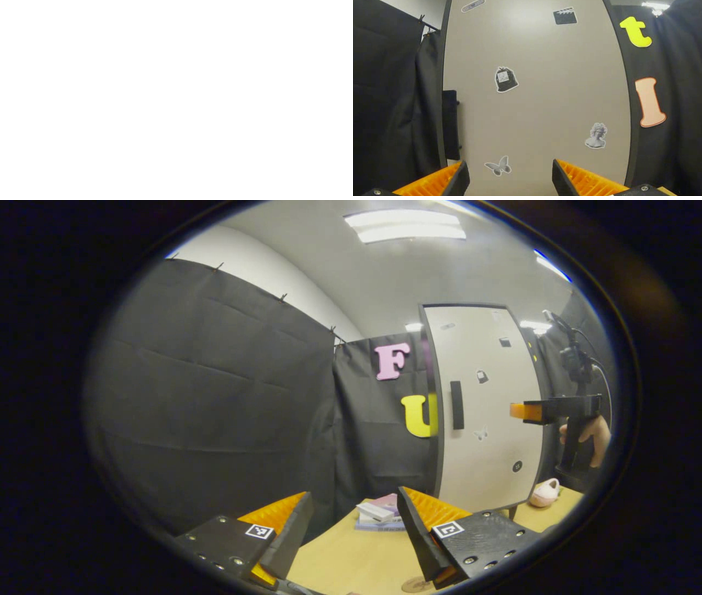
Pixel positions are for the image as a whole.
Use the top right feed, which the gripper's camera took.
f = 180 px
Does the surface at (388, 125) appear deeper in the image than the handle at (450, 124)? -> yes
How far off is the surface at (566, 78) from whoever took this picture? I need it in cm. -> 30.1 cm
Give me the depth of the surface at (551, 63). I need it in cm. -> 30.6 cm
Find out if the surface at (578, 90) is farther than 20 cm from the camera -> yes
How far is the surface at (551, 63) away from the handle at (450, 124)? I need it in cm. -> 22.6 cm
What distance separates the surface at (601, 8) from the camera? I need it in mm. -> 300 mm
